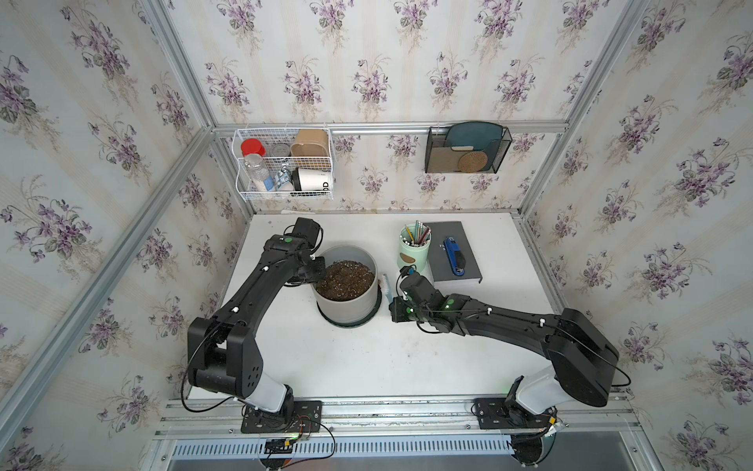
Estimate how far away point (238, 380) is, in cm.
43.2
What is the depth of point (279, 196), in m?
0.972
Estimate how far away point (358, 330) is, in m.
0.891
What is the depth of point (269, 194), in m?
0.965
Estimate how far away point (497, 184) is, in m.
1.183
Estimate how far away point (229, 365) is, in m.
0.428
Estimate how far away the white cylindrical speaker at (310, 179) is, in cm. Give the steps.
Endpoints: (290, 179), (331, 179)
True size ≈ 12.9 cm
Size in pixels = 331 − 290 = 41 px
Focal length ≈ 290 px
Distance = focal length × true size / size in pixels = 290 × 12.9 / 41 = 91.2 cm
